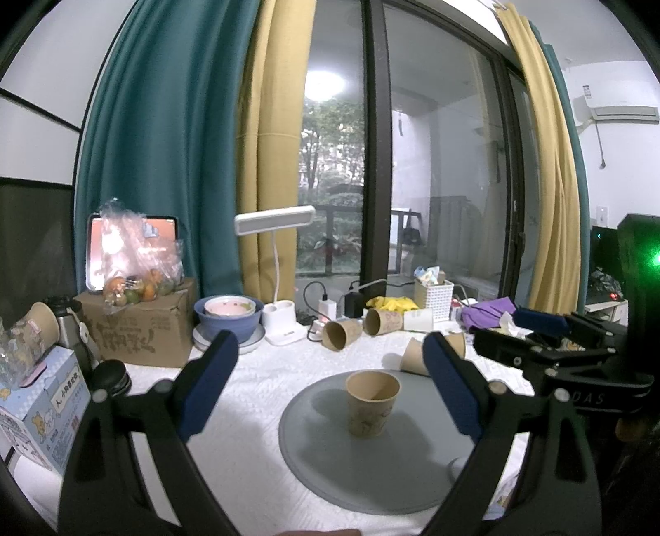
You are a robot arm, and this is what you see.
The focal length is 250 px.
How far into the scene is pixel (351, 400), counting from the camera in inches? Roughly is fine. Approximately 11 in.
Locate the round grey mat and estimate the distance from the camera (inches). (330, 465), 10 in
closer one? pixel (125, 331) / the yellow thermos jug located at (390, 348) Not in the image.
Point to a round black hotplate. Not in the image.
